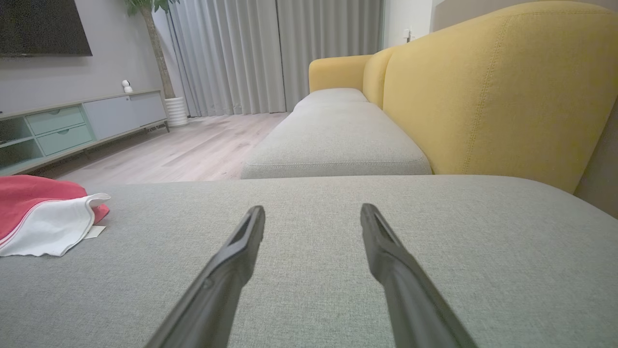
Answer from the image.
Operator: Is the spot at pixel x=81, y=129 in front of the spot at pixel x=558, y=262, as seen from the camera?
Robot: no
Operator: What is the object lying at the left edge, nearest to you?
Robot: A red and white cloth item
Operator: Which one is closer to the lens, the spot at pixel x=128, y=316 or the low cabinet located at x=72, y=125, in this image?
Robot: the spot at pixel x=128, y=316
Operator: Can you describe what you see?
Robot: A living room seen from over a grey and yellow sofa, with a red and white cloth on the seat, a low cabinet, a potted plant and grey curtains beyond.
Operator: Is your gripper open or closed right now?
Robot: My gripper is open.
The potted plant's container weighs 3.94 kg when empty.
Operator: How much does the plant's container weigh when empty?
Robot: 3.94 kg
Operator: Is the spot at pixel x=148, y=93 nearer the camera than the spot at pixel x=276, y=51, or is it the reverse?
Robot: the spot at pixel x=148, y=93
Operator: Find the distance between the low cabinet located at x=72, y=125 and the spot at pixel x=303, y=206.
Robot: 2.42 m
